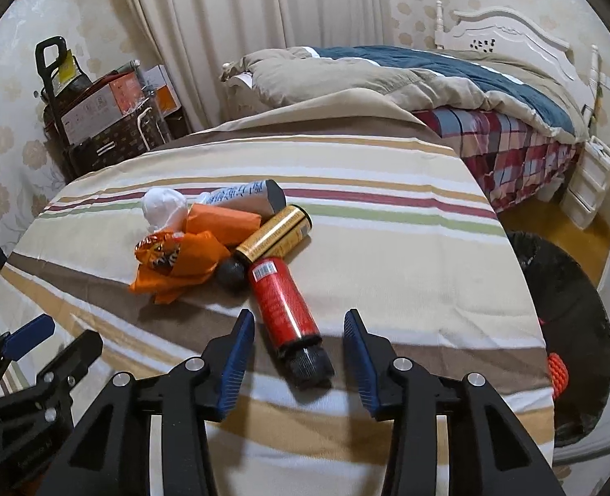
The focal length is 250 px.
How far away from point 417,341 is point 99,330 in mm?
215

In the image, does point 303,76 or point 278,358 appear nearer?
point 278,358

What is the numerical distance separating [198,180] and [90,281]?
0.156 m

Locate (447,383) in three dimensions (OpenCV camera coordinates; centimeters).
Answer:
(5.0, 4.6, 6.9)

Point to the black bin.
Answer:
(563,317)

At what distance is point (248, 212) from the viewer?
16.6 cm

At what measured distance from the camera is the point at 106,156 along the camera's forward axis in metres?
0.782

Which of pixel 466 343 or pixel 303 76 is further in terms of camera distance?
pixel 303 76

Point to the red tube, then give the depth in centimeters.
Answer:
(283, 305), 12.0 centimeters

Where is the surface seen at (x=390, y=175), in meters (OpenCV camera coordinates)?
(0.079, -0.066, 0.218)

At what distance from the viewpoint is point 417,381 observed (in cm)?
6.6

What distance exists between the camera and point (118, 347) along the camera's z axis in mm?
128

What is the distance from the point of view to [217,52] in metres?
1.304

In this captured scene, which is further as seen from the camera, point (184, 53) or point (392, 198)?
point (184, 53)

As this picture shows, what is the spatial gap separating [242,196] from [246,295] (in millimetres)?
65

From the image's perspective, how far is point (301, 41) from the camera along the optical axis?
1465 mm

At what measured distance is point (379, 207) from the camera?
0.189 meters

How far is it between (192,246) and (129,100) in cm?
125.7

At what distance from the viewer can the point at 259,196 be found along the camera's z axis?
16.1 cm
